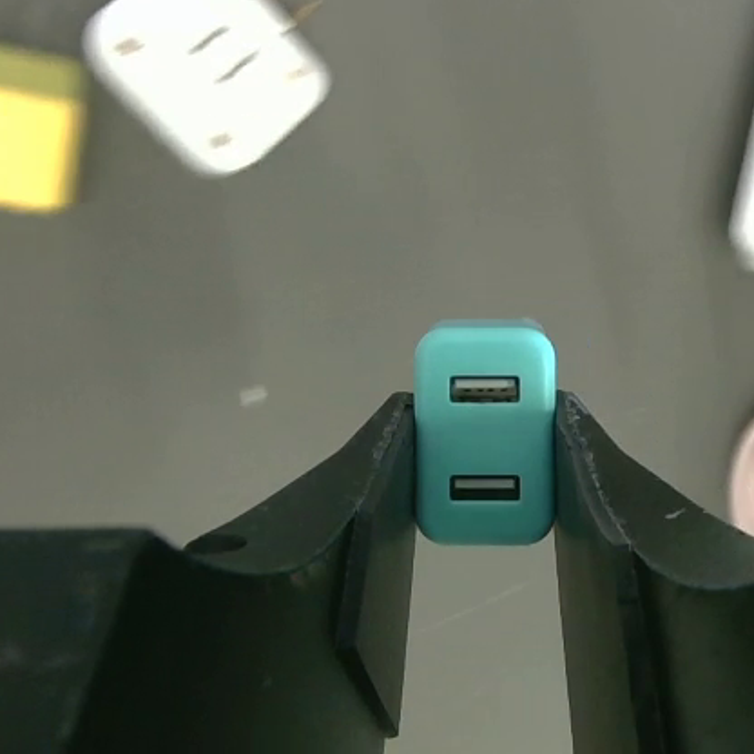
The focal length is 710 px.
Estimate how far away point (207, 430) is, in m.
0.259
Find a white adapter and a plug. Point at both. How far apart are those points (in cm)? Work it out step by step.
White adapter: at (194, 48), depth: about 23.9 cm
Plug: at (484, 374), depth: about 12.7 cm
Difference across the image: about 14.2 cm
Depth difference = 23.9 - 12.7 = 11.2 cm
Distance = sqrt(difference across the image^2 + depth difference^2) = sqrt(14.2^2 + 11.2^2) = 18.1 cm
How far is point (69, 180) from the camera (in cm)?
23.6
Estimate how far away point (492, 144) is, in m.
0.307
